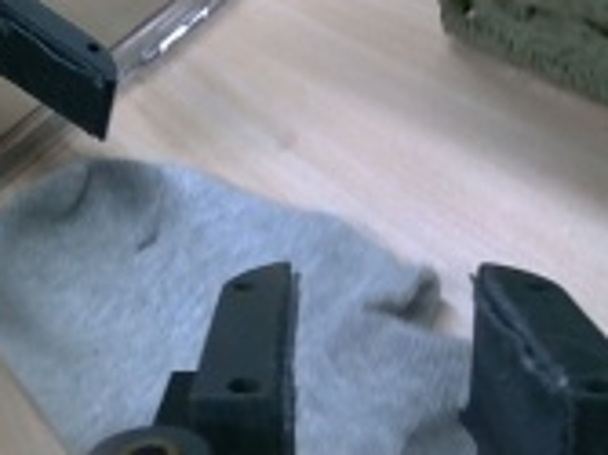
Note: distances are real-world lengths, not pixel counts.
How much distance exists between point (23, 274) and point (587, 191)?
14.2 centimetres

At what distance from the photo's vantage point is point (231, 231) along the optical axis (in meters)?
0.192

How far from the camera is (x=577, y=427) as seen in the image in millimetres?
70

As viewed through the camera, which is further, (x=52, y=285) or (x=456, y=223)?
(x=52, y=285)

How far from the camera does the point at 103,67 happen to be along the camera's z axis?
0.197m

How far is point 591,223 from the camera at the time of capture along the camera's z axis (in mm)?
163

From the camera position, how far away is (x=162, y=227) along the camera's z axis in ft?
0.660

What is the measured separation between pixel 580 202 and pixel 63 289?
0.413 ft

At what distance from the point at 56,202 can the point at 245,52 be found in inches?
3.00

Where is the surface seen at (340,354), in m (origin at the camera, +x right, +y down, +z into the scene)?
(0.008, 0.026, 0.158)

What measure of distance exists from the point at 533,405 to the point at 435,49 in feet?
0.503

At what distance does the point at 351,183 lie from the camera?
0.197 meters

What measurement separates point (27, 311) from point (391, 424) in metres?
0.105

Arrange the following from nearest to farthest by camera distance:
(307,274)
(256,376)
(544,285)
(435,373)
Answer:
(256,376)
(544,285)
(435,373)
(307,274)

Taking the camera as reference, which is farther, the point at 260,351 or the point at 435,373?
the point at 435,373

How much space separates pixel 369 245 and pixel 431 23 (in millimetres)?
79

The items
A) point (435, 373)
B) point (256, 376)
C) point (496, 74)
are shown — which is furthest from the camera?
point (496, 74)

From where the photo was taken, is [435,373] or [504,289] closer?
[504,289]

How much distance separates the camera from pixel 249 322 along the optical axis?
86 millimetres

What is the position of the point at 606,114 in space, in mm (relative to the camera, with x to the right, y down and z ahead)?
(69, -25, 180)

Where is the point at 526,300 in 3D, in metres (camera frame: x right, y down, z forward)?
(0.026, 0.009, 0.092)

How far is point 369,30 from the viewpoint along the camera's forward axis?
9.19 inches

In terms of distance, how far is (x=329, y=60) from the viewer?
232 millimetres
